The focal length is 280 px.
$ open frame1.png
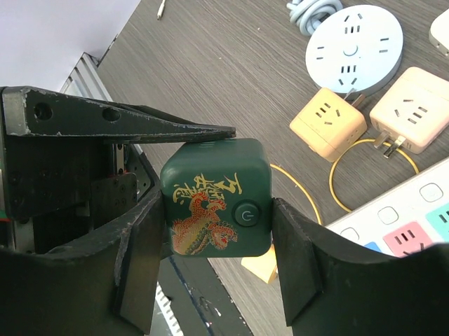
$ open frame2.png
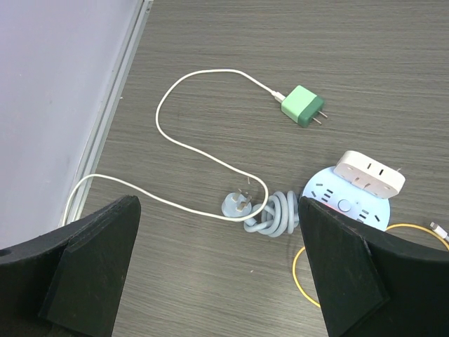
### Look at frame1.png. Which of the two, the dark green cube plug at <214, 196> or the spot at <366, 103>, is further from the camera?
the spot at <366, 103>

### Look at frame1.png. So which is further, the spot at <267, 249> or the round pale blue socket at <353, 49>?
the round pale blue socket at <353, 49>

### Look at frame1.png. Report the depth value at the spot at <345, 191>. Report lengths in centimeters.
about 32cm

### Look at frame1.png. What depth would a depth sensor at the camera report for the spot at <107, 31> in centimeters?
about 64cm

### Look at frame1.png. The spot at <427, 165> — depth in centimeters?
about 28cm

